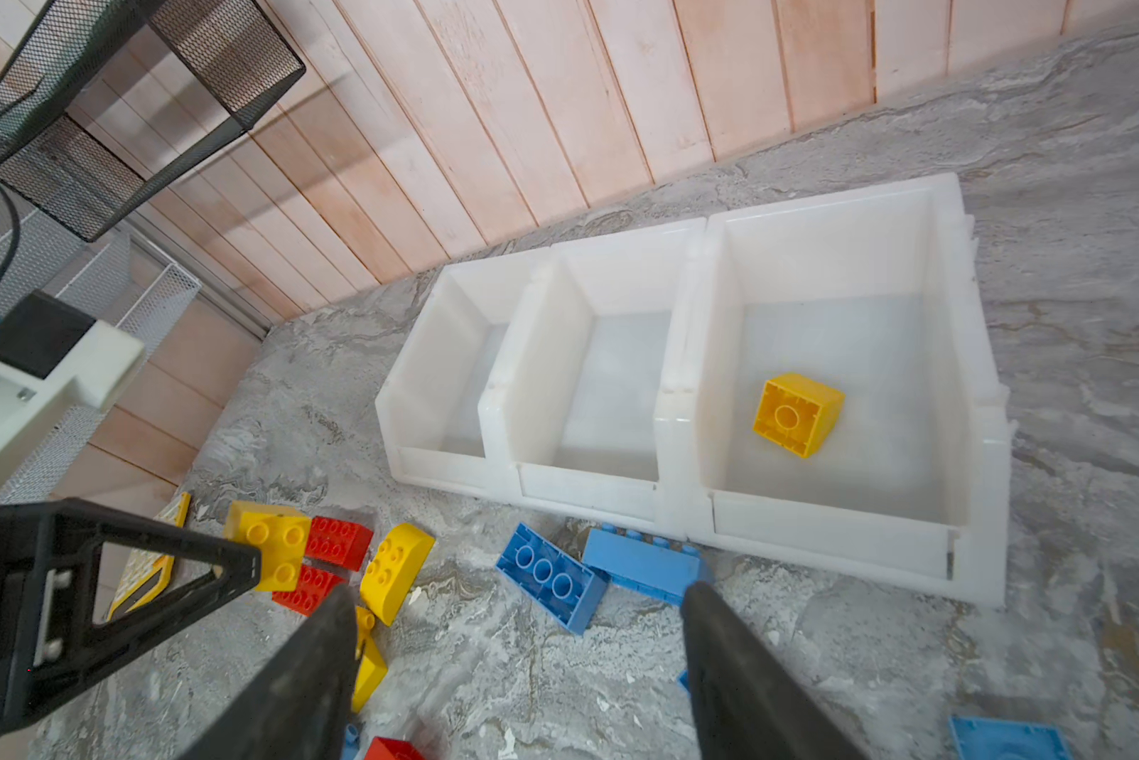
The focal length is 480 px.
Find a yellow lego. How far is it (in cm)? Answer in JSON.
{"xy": [799, 406], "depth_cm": 26.3}
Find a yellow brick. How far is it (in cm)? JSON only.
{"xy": [273, 527], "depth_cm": 22.5}
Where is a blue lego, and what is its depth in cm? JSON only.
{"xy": [533, 563], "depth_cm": 29.8}
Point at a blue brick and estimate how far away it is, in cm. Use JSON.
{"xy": [998, 744], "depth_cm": 17.5}
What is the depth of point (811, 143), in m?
0.412
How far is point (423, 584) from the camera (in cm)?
35.8
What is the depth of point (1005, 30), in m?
0.377
